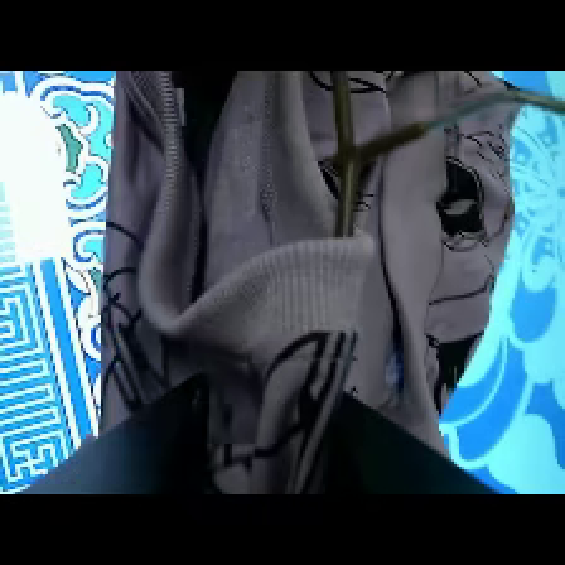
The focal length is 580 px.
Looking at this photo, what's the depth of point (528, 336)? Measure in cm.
47.2cm.

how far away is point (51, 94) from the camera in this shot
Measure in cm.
40.1cm.

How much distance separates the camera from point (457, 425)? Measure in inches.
18.1in.

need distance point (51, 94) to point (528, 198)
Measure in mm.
374mm.

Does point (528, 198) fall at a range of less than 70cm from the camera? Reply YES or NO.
YES.

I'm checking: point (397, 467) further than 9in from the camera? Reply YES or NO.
NO.

